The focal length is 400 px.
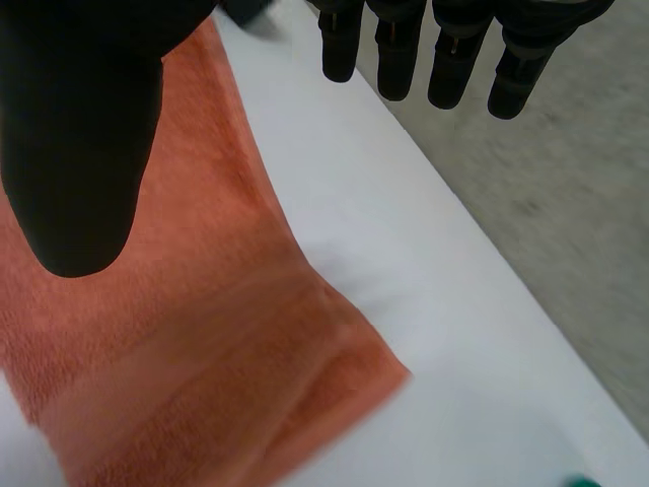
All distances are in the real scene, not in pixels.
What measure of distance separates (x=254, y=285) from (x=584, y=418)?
1.349 ft

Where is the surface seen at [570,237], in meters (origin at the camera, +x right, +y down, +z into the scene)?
(0.335, -0.003, 0.532)

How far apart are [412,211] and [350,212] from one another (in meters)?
0.122

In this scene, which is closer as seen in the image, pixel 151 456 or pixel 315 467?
pixel 151 456

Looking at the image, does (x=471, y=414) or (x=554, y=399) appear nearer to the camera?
(x=471, y=414)

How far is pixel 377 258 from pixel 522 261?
30.6 cm

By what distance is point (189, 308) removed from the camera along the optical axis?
0.235m

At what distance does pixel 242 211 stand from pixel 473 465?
10.08 inches

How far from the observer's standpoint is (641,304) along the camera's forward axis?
48.8 centimetres

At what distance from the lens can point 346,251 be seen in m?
0.361

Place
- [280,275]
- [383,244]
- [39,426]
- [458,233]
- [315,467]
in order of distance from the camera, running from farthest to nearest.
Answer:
[458,233] → [383,244] → [280,275] → [315,467] → [39,426]

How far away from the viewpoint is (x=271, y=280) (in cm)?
28.3

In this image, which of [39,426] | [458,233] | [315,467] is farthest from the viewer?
[458,233]

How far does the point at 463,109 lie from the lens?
23.98 inches

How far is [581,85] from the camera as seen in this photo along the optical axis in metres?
0.505

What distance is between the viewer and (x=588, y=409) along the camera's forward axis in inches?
17.99

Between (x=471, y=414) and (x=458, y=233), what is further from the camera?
(x=458, y=233)

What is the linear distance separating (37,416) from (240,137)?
0.264 metres

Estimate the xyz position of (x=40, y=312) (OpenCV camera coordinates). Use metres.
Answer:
(-0.136, 0.035, 0.192)

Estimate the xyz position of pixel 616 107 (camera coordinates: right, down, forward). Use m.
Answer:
(0.361, -0.163, 0.483)

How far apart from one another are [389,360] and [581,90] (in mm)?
446

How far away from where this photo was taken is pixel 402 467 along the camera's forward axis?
0.843 feet

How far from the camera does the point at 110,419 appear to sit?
7.15 inches
